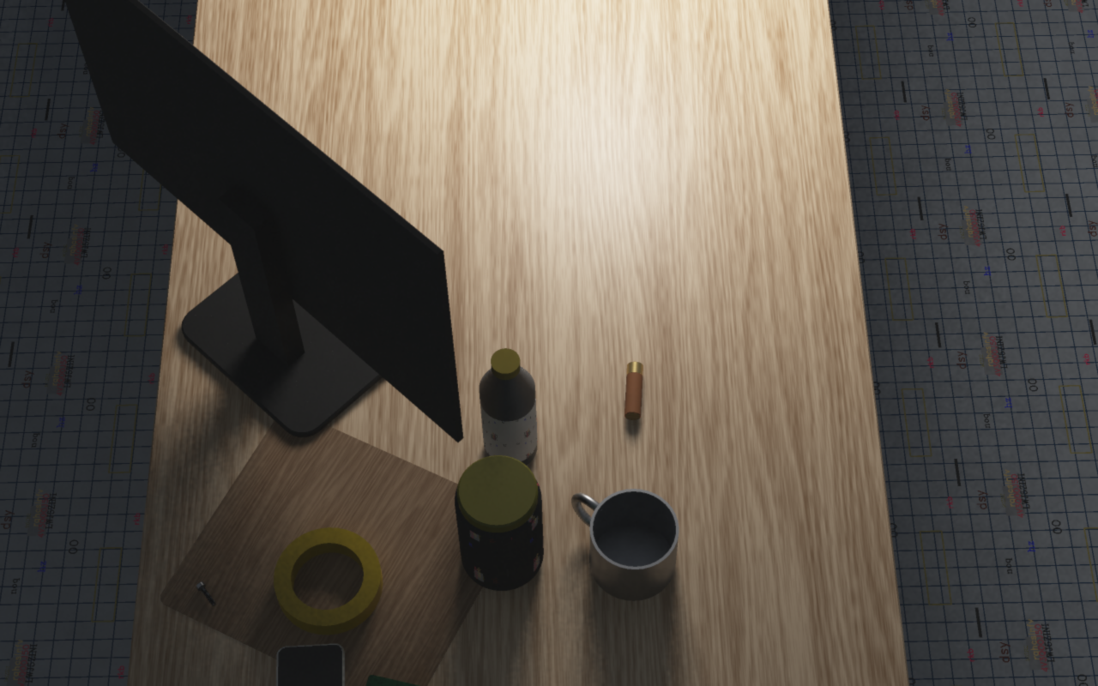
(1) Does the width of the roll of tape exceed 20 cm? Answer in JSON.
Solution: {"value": false}
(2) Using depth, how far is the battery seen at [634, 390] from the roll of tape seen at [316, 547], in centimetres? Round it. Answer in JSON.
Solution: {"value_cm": 39}
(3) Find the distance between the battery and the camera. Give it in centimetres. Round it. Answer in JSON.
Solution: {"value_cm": 214}
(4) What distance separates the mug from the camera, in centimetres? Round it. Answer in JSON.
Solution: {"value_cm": 206}
